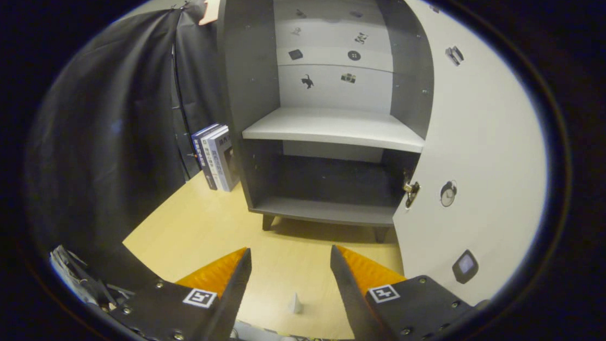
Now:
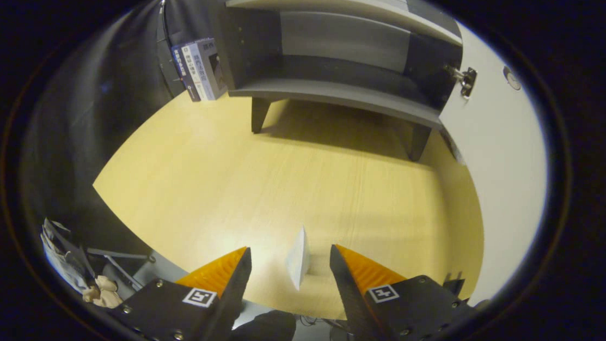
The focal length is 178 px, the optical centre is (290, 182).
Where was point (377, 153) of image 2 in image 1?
[351, 243]
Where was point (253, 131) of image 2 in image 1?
[264, 228]
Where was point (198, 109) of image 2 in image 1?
[216, 197]
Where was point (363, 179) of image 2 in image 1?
hidden
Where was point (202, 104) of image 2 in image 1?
[219, 193]
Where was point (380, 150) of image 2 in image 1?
[354, 240]
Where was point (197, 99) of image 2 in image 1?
[214, 187]
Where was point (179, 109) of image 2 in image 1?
[199, 193]
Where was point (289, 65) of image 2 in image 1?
[288, 175]
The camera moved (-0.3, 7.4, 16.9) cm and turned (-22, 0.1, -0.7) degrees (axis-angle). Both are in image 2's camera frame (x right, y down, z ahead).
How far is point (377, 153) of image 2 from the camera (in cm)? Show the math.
Same point in image 1: (351, 243)
Lens distortion: too large to triangulate
Depth ≈ 30.0 cm
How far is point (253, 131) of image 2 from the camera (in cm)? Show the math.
Same point in image 1: (264, 228)
Lens distortion: too large to triangulate
Depth ≈ 34.4 cm
